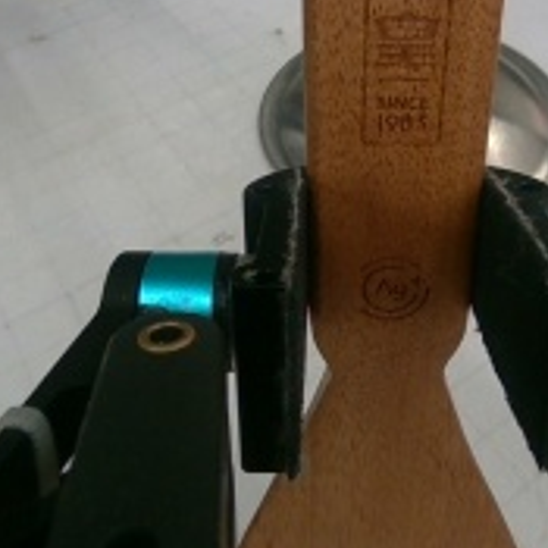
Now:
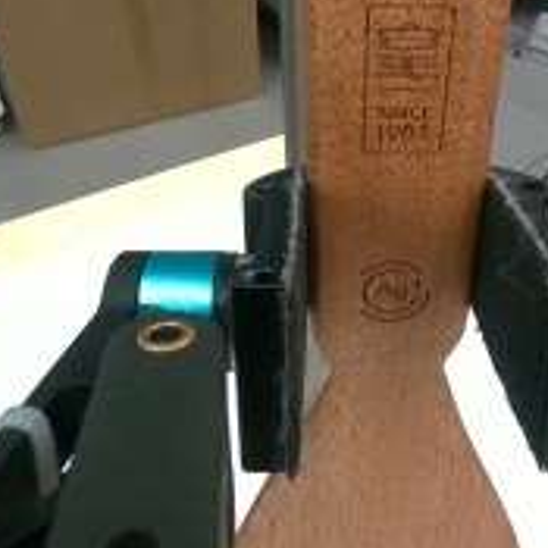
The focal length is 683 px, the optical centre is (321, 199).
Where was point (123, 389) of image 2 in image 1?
on the gripper
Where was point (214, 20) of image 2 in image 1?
out of view
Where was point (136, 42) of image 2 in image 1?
out of view
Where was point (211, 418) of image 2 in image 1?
on the gripper
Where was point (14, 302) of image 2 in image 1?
out of view
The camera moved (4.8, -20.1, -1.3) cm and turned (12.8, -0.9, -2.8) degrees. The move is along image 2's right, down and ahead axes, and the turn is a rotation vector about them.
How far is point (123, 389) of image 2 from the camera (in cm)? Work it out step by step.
In image 1: it moves with the camera, so can't triangulate
Estimated depth ≈ 5.9 cm
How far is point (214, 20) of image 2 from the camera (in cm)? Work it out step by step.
In image 1: out of view, so can't triangulate
Estimated depth ≈ 205.0 cm
